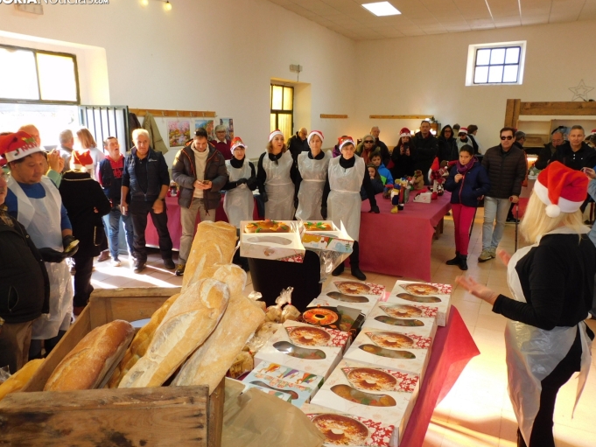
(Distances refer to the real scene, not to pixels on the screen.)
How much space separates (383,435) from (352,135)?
38.3 ft

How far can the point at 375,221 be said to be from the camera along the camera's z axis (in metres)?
4.41

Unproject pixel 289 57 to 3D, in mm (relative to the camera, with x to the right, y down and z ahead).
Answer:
(-178, -3421, 8591)

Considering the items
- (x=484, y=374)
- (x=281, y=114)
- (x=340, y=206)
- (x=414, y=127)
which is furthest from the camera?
(x=414, y=127)

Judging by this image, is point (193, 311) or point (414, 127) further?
point (414, 127)

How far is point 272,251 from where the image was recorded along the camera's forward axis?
2.11 meters

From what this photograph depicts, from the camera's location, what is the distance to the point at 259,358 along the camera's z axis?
4.43ft

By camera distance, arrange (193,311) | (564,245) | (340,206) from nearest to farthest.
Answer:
1. (193,311)
2. (564,245)
3. (340,206)

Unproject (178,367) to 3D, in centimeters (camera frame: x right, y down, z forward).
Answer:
(-24, 29, 83)

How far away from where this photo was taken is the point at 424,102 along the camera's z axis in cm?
1098

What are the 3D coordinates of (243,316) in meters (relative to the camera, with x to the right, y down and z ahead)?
(-0.11, 0.19, 0.87)

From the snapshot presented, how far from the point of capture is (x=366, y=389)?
119 centimetres

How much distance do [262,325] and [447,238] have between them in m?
5.32

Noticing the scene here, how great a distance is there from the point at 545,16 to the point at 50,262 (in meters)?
10.0

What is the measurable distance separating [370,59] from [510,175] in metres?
7.81

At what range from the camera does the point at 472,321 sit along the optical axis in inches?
142

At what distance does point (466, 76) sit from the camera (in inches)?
409

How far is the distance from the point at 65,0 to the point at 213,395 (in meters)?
5.31

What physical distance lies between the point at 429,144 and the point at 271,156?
3.93m

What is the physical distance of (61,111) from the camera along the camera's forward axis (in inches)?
206

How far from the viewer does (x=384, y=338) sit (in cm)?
147

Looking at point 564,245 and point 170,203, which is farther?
point 170,203

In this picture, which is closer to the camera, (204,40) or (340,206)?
(340,206)
